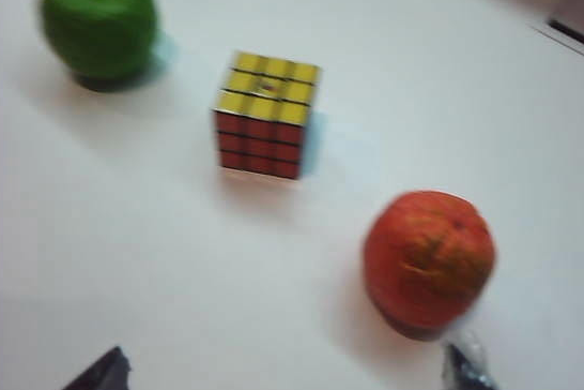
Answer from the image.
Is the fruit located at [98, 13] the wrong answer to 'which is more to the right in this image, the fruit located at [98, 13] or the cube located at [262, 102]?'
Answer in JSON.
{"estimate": "yes"}

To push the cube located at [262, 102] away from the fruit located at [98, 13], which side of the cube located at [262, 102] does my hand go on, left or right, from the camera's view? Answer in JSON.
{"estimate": "left"}

